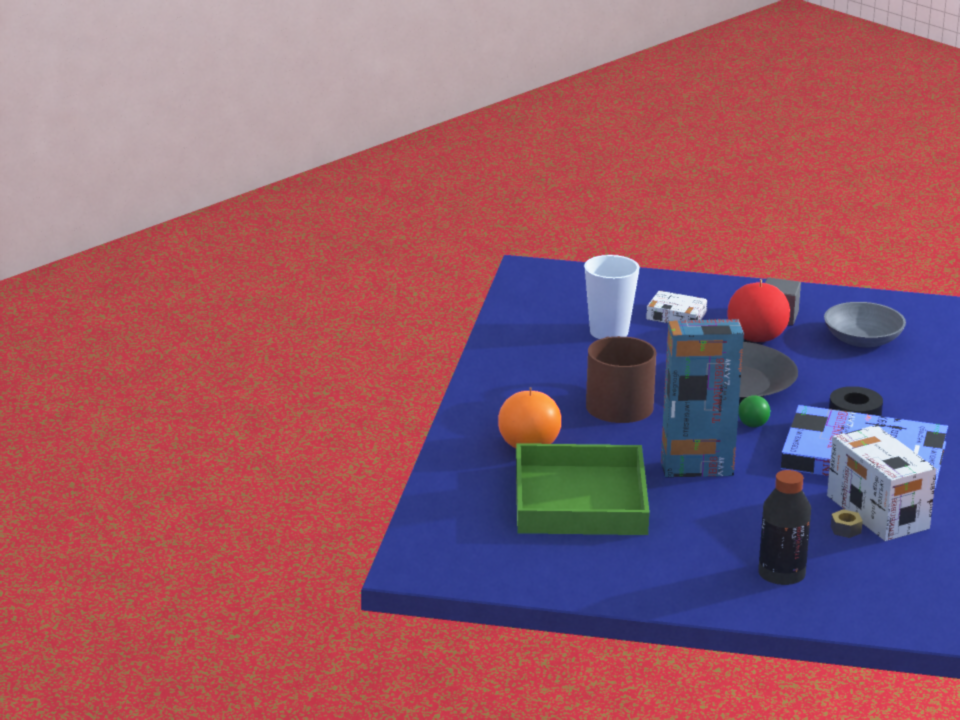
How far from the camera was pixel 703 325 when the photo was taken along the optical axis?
9.960 feet

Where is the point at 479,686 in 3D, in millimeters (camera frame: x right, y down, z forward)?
(-1, 520, 4117)

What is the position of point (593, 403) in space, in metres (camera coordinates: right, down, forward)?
(0.142, 0.054, 3.229)

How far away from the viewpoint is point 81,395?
497.7 cm

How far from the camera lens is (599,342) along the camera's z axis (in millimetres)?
3250

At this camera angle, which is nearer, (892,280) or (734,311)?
(734,311)

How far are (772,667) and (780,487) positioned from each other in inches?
54.48

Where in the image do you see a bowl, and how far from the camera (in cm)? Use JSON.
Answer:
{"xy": [864, 323], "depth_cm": 346.9}

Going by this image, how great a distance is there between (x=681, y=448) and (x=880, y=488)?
254 millimetres

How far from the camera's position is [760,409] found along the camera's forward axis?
319.3 cm

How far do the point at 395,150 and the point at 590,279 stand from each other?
9.053 ft

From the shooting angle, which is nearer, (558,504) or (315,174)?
(558,504)

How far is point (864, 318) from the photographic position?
3472 millimetres

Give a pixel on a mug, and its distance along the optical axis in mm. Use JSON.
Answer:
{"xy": [620, 379], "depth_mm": 3194}

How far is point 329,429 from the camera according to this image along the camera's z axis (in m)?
4.871

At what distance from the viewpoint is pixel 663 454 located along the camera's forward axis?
3.109m

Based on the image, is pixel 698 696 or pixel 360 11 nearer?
pixel 698 696

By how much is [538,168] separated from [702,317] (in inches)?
100.87

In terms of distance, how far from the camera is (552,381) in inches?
130.65
